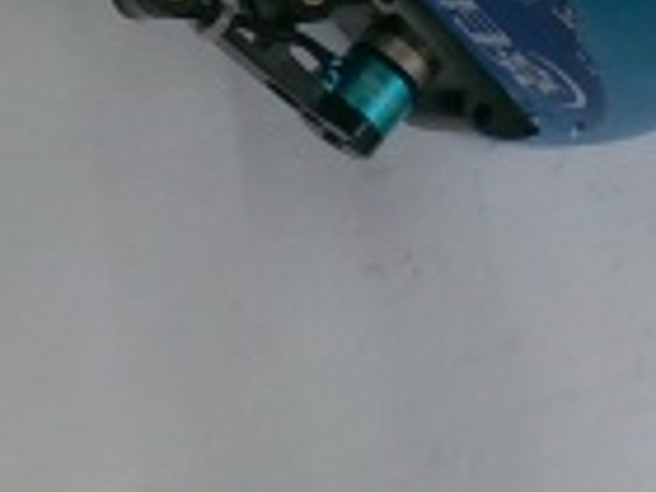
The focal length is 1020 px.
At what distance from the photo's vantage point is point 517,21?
0.663ft

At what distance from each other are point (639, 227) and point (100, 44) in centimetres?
16.2

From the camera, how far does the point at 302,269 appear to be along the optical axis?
29.4 centimetres

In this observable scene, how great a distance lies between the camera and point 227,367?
291mm

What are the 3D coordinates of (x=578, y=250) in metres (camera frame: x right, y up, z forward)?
(0.069, -0.002, 0.312)

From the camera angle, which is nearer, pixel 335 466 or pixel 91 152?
pixel 91 152

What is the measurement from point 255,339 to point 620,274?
0.352 feet

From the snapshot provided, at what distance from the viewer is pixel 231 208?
28.8 centimetres

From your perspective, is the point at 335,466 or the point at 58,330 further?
the point at 335,466

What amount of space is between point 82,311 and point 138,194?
0.120 ft

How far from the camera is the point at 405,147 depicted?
298 millimetres

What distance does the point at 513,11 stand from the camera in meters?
0.201

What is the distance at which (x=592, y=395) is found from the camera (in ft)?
1.039

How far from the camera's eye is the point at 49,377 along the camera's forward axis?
0.279 meters

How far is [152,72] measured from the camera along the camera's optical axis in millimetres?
280

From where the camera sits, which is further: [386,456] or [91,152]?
[386,456]

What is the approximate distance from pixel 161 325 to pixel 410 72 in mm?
127

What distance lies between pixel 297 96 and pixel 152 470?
0.479 feet

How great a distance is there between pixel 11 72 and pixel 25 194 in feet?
0.109

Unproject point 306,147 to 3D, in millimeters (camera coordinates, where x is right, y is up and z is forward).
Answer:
(-7, 27, 292)

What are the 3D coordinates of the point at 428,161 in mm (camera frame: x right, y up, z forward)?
(26, 23, 300)
